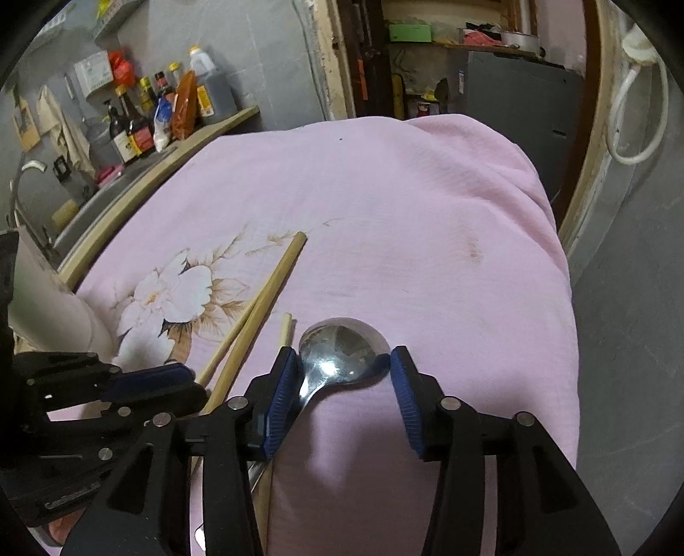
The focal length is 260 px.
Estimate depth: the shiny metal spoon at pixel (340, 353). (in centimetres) 11.5 centimetres
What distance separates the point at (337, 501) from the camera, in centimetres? 7.9 centimetres
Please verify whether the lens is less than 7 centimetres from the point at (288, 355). no
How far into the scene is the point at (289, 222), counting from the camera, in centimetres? 19.3 centimetres
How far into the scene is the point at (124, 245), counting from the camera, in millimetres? 240 millimetres
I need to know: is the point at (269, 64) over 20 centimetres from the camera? yes
